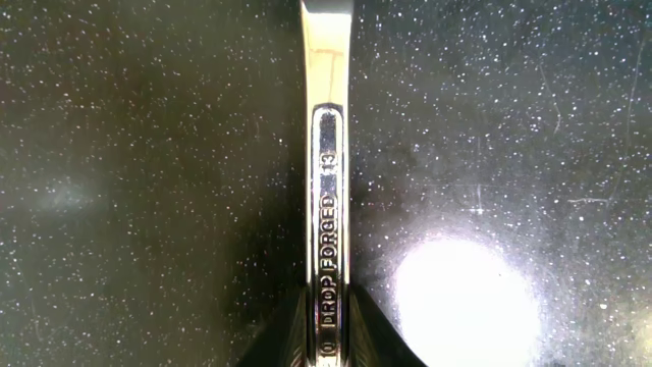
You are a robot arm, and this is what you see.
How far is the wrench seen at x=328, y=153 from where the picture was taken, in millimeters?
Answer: about 95 millimeters
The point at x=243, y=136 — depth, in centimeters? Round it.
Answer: about 10 centimeters
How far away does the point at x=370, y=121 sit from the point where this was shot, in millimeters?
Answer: about 103 millimeters
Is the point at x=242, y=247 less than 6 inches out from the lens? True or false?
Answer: true
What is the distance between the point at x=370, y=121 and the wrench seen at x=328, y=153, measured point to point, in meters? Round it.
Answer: about 0.02 meters
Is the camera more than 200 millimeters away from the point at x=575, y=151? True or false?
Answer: false
